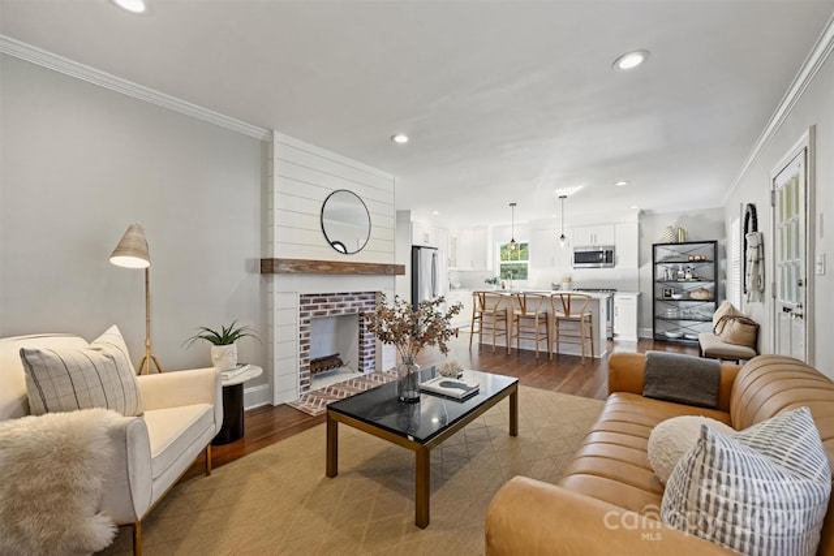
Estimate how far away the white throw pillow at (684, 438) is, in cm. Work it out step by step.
Edges: (658, 479), (731, 427)
Actual size ≈ 32.5 cm
Size in the image = √((731 − 658)² + (479 − 427)²) = 90 px
Focal length ≈ 350 px
Depth = focal length × actual size ÷ size in the image = 350 × 32.5 ÷ 90 = 126.4 cm
